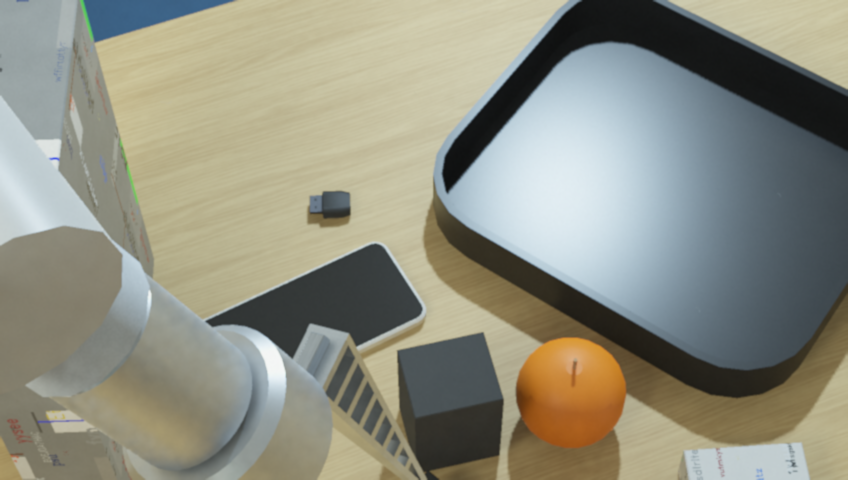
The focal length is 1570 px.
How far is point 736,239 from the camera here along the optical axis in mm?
1073

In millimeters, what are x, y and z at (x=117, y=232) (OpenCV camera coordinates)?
(-183, -4, 935)

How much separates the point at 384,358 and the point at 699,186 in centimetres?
25.7

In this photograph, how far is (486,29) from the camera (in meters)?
1.183

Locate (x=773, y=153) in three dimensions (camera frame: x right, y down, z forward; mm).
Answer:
(248, -61, 1113)

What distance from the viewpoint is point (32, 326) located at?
53.1 cm

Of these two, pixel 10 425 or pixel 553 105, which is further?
pixel 553 105

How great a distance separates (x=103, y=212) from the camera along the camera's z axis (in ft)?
2.929

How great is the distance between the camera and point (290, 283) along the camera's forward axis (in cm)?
105.0

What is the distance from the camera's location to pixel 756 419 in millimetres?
1001

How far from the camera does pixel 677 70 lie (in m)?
1.156

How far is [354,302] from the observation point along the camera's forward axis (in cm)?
104.1

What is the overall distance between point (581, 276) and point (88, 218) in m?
0.581

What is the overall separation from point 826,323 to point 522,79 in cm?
27.9

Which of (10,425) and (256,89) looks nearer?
(10,425)

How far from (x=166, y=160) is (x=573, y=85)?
30.0 cm

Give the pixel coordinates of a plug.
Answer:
[331, 204]

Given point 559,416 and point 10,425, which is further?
point 559,416
